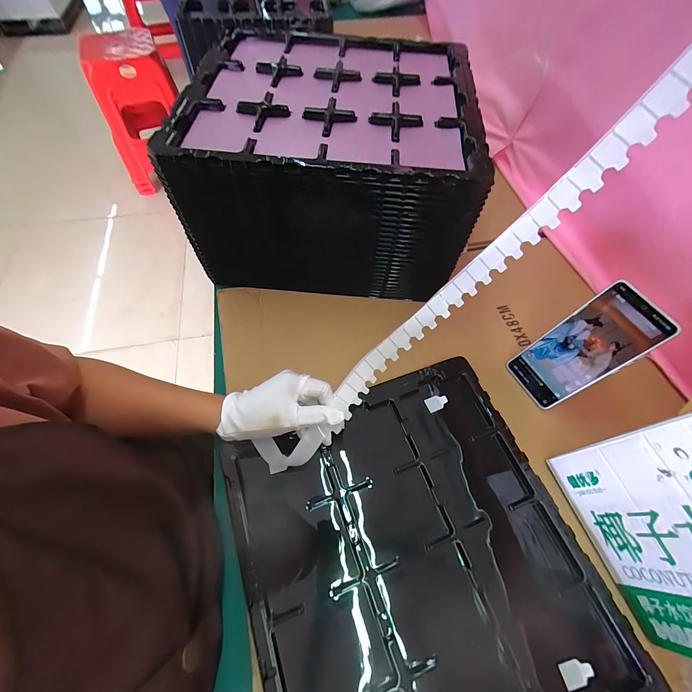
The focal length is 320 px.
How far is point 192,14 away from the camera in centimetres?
66.8

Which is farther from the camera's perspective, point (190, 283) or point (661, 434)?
point (190, 283)

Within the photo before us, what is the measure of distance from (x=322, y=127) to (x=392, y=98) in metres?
0.114

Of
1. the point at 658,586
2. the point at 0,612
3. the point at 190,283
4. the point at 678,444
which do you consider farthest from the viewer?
the point at 190,283

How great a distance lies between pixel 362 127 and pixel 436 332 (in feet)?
0.871

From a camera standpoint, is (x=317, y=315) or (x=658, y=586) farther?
(x=317, y=315)

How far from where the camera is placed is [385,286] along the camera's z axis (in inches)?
19.22

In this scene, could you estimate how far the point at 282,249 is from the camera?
1.564ft

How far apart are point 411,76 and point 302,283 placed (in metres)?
0.322

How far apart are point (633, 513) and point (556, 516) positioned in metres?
0.073

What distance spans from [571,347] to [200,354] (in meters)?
1.239

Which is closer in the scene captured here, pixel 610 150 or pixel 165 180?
pixel 610 150

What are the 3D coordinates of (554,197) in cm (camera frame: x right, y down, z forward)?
(19.2, -13.7, 29.8)

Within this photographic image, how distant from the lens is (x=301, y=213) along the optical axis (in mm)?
412

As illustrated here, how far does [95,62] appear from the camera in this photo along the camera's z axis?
117.0 cm

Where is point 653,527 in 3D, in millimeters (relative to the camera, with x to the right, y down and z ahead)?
(271, 160, 285)

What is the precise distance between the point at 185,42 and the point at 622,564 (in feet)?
3.592

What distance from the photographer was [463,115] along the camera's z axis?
1.278 ft

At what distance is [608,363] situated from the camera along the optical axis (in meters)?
0.370

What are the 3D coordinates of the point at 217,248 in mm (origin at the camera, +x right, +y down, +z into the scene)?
(-182, -138, 458)

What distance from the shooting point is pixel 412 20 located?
36.82 inches

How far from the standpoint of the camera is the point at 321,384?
1.196 ft

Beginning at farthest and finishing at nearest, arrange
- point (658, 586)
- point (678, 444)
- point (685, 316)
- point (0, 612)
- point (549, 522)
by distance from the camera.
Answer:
point (685, 316)
point (549, 522)
point (658, 586)
point (678, 444)
point (0, 612)
